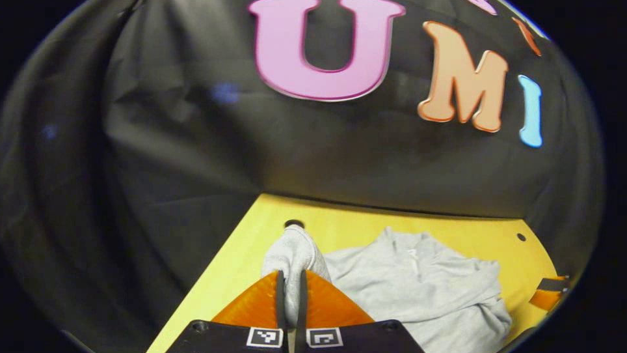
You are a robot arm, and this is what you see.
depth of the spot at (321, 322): 0.071 metres
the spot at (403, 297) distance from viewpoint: 0.287 metres
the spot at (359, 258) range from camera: 0.397 metres
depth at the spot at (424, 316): 0.236 metres
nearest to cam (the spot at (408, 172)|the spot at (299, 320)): the spot at (299, 320)
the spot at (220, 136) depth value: 0.466 metres
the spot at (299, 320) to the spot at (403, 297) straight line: 0.322 metres
